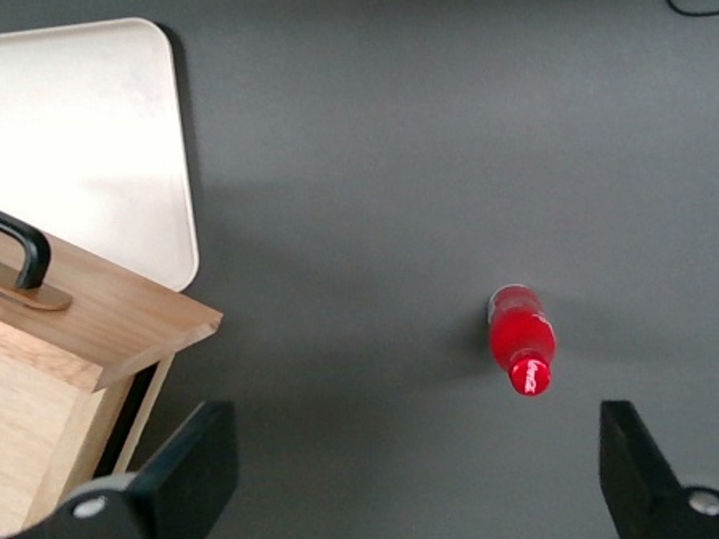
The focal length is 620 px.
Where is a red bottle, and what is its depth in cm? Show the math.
Pixel: (519, 339)
Endpoints: (493, 354), (551, 327)
Apparent size = √((551 - 493)² + (354 - 327)²) = 64 px
True size ≈ 5.1 cm
Depth = focal length × true size / apparent size = 620 × 5.1 / 64 = 49.4 cm
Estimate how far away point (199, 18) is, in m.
0.591
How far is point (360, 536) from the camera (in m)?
0.621
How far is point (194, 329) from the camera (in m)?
0.406
